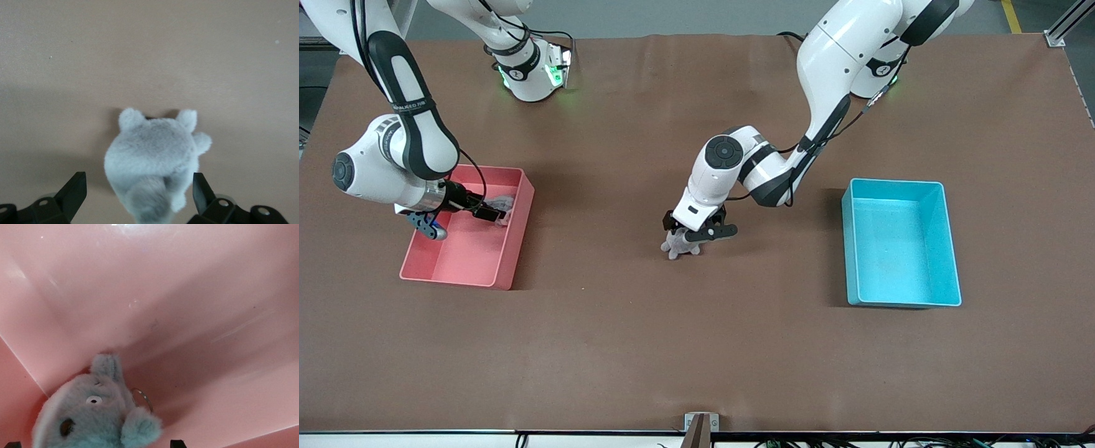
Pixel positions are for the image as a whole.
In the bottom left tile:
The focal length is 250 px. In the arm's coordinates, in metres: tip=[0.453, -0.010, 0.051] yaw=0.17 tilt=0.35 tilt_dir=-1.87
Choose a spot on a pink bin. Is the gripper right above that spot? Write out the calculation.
Pink bin: at (208, 295)
Where the gripper would land: (96, 444)
Error right in the image ~ 0.069 m
Error up in the image ~ 0.088 m
Image right, in the arm's axes = (cos(yaw), sin(yaw)) = (cos(0.17), sin(0.17)) = (0.986, 0.169)
Image up, in the arm's axes = (-sin(yaw), cos(yaw)) = (-0.169, 0.986)
Move = error right * image right + error up * image up = 0.069 * (0.986, 0.169) + 0.088 * (-0.169, 0.986) = (0.053, 0.098) m
Target = tip + move = (0.453, -0.010) + (0.053, 0.098) = (0.506, 0.088) m
Length of the move = sqrt(0.053**2 + 0.098**2) = 0.111 m
Lined up (within 0.02 m)? 0.111 >= 0.02, so no
